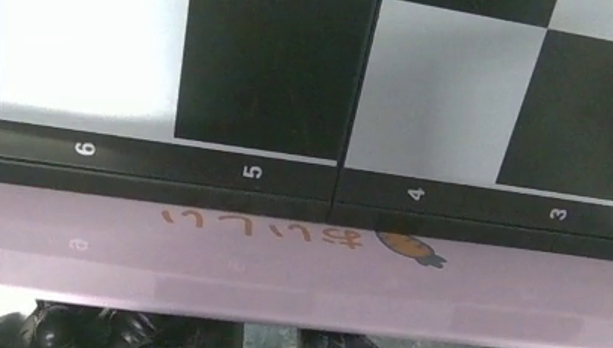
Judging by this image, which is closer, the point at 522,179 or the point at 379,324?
the point at 379,324

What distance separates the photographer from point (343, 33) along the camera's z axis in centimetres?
11.7

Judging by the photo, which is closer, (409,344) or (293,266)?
(293,266)

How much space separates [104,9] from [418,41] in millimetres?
56

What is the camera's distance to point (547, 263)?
13.7 centimetres

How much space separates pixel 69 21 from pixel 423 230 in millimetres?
79

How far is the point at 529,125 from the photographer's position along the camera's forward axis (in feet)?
0.420

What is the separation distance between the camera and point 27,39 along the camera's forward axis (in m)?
0.112

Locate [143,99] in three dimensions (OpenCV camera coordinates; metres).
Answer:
(-0.030, -0.013, 0.118)

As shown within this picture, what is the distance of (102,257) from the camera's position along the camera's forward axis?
0.358 feet

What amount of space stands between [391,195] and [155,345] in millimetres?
57

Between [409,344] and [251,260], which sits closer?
[251,260]

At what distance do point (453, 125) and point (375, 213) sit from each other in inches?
0.92

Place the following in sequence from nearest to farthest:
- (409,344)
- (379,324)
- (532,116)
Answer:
(379,324)
(532,116)
(409,344)

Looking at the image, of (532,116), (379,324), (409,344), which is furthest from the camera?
(409,344)

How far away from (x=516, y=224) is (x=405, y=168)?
0.093ft

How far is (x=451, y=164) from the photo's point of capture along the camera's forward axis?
5.11 inches

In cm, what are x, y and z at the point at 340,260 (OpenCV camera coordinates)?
(0.6, 1.6, 12.2)

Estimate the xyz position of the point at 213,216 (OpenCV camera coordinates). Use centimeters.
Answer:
(-1.8, 0.9, 12.7)

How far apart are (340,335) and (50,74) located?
0.223 ft

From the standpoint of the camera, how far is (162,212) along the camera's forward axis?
0.410 ft

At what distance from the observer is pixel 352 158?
0.417ft

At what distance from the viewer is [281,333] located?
16.0 cm
